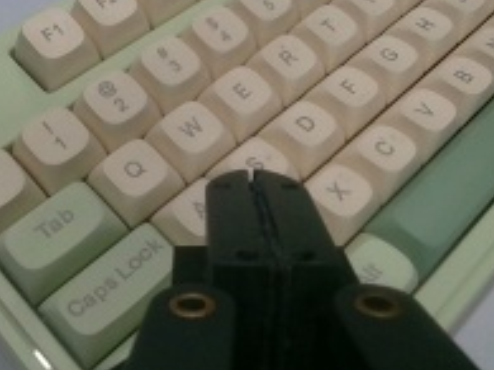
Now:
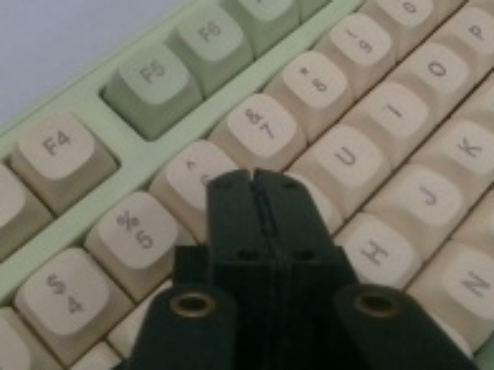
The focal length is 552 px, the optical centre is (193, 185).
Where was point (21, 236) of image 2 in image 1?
[180, 5]
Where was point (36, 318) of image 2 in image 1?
[201, 41]
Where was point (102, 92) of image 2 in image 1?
out of view
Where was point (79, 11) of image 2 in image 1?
out of view
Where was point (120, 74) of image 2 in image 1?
out of view
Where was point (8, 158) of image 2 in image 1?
out of view
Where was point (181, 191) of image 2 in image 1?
out of view
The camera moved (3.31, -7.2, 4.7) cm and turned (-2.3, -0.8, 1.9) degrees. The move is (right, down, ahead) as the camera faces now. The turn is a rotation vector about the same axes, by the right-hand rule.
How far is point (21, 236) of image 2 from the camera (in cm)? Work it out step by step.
Same point in image 1: (180, 5)
Lens distortion: small
Without the rotation = (180, 5) rotated by (2.3, 0.8, -1.9) degrees = (181, -19)
Shift in y = -19 − 236 = -255 px
Pixels from centre = -19 − 185 = -204 px
Depth = (focal length × move down − pixels from centre × move ahead) / shift = (552 × (-7.2) − (-204) × 4.7) / (-255) = (-3974.4 − (-958.8)) / (-255) = -3015.6 / (-255) = 11.8 cm
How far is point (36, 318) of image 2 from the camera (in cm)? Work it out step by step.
Same point in image 1: (201, 41)
Lens distortion: small
Without the rotation = (201, 41) rotated by (2.3, 0.8, -1.9) degrees = (204, 17)
Shift in y = 17 − 318 = -301 px
Pixels from centre = 17 − 185 = -168 px
Depth = (focal length × move down − pixels from centre × move ahead) / shift = (552 × (-7.2) − (-168) × 4.7) / (-301) = (-3974.4 − (-789.6)) / (-301) = -3184.8 / (-301) = 10.6 cm
